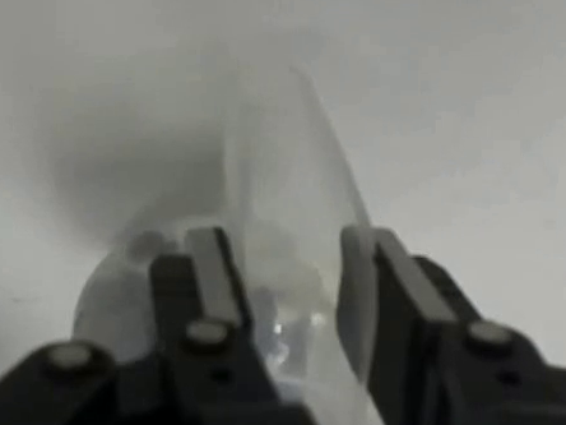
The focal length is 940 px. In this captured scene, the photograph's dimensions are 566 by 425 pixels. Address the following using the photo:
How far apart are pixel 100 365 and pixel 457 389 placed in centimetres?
4.4

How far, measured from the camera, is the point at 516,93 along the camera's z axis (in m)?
0.28

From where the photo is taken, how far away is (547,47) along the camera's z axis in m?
0.28

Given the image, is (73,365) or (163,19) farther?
(163,19)

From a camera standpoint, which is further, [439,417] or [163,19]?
[163,19]

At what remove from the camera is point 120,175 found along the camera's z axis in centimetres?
26.5

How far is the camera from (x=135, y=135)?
0.848 ft

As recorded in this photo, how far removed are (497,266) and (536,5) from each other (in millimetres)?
92

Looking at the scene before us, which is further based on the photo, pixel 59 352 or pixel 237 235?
pixel 237 235

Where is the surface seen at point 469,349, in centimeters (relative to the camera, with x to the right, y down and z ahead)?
(2.4, 1.8, 13.3)

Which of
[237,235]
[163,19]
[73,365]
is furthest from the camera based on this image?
[163,19]

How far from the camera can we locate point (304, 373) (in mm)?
162

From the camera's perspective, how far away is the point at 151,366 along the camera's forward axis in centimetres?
12.2

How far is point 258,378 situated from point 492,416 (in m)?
0.03

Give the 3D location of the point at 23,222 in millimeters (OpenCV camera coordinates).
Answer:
(-76, 3, 266)

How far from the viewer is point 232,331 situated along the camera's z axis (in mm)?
130

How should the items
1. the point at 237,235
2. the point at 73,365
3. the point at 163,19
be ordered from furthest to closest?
the point at 163,19 > the point at 237,235 > the point at 73,365

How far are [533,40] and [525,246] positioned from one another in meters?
0.08

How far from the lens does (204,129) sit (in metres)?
0.26

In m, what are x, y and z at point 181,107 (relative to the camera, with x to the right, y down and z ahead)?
(-0.028, -0.029, 0.257)

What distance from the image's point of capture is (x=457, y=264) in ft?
1.05

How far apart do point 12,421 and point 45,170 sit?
0.530 ft

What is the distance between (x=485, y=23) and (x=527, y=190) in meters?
0.06
